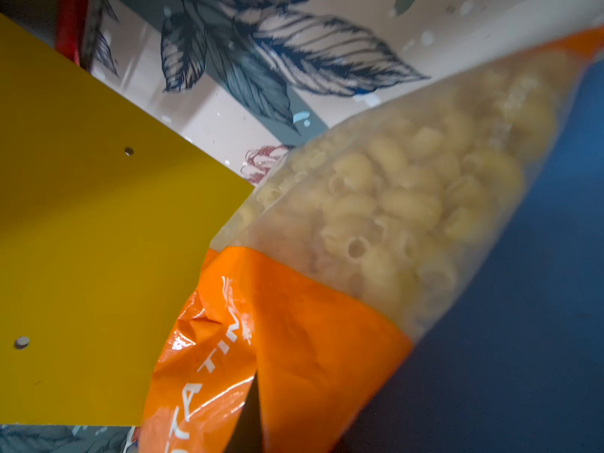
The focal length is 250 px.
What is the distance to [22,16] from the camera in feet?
0.48

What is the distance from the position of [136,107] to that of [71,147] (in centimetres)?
5.5

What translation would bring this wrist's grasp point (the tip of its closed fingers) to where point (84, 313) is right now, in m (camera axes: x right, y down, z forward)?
(-0.132, 0.003, 0.060)

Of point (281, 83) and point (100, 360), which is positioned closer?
point (100, 360)

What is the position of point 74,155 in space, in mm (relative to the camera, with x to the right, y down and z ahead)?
(-153, -45, 161)

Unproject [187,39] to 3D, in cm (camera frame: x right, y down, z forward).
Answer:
(-15.0, -22.8, 31.9)

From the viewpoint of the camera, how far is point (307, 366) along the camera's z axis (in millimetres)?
75

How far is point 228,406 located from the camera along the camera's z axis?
88 millimetres

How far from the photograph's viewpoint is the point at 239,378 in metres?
0.09

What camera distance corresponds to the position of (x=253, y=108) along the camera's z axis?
0.39m

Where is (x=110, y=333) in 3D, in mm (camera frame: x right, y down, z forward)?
(-128, 67, 163)

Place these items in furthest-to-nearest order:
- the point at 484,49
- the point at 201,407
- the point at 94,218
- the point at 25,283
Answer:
the point at 484,49
the point at 94,218
the point at 25,283
the point at 201,407

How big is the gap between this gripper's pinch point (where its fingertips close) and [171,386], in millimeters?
60

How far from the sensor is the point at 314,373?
75mm

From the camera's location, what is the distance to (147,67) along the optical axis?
0.36 metres

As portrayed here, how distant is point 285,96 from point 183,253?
0.27m

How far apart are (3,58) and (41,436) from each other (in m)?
0.76

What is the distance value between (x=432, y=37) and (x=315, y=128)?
0.18 m

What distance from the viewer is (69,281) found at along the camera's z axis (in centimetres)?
15.1

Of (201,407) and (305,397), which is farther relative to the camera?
(201,407)

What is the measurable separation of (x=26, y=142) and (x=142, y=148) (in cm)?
6.4

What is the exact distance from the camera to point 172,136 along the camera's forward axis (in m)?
0.21

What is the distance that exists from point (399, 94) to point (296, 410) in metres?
0.37

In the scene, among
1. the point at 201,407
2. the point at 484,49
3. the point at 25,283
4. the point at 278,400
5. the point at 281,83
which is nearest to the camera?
the point at 278,400

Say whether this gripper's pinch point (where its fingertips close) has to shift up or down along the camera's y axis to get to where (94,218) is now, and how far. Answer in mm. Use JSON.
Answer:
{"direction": "up", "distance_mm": 55}

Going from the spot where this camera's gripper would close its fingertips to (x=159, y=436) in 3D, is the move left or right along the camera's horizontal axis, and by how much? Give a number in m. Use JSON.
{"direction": "left", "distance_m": 0.057}

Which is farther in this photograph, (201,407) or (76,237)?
(76,237)
